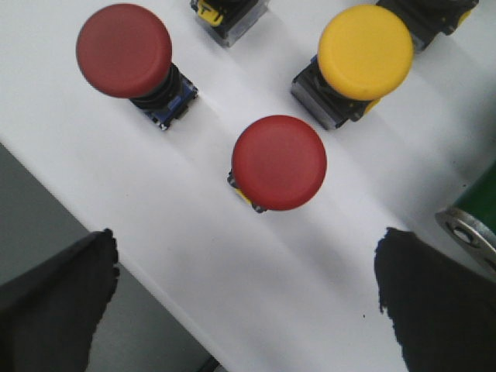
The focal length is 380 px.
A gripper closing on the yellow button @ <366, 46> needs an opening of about four centimetres.
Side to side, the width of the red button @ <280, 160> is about four centimetres.
